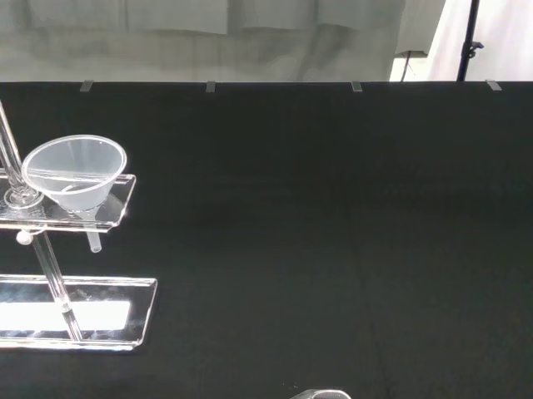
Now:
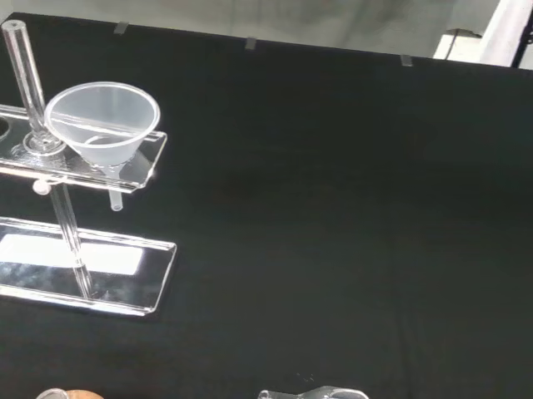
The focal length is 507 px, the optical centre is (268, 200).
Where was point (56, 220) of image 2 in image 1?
[41, 270]
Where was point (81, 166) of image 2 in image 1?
[59, 213]
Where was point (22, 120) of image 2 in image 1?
[1, 179]
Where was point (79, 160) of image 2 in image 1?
[57, 208]
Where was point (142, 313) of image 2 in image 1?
[130, 347]
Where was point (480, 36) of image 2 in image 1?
[427, 55]
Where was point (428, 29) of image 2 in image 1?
[379, 55]
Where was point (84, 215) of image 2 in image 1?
[67, 263]
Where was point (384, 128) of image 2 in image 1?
[342, 150]
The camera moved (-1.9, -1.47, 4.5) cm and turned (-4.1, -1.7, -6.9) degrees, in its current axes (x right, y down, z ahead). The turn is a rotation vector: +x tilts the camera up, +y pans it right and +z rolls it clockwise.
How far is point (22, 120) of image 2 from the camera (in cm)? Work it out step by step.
In image 1: (1, 179)
Lens distortion: small
Without the rotation = (1, 179) rotated by (4.1, 1.7, 6.9) degrees = (24, 112)
Shift in y = 112 - 120 = -8 px, too small to triangulate
Depth ≈ 44.4 cm
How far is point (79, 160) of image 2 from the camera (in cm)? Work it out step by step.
In image 1: (57, 208)
Lens distortion: small
Without the rotation = (57, 208) rotated by (4.1, 1.7, 6.9) degrees = (77, 148)
Shift in y = 148 - 160 = -12 px
Pixels from centre = 148 - 200 = -52 px
Depth = (focal length × move down - pixels from centre × move ahead) / shift = (507 × (-1.47) - (-52) × 4.5) / (-12) = (-745.29 - (-234)) / (-12) = -511.29 / (-12) = 42.6 cm
